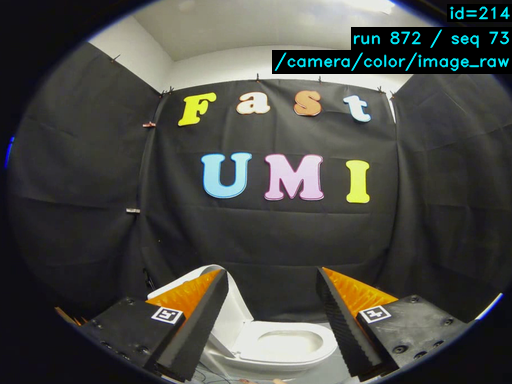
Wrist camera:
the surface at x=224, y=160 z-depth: 41.5 in
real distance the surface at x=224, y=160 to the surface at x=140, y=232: 30.0 in
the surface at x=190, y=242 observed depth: 38.3 in
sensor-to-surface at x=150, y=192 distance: 41.7 in
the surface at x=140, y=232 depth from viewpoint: 39.2 in
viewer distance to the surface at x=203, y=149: 42.7 in
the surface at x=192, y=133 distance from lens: 44.2 in
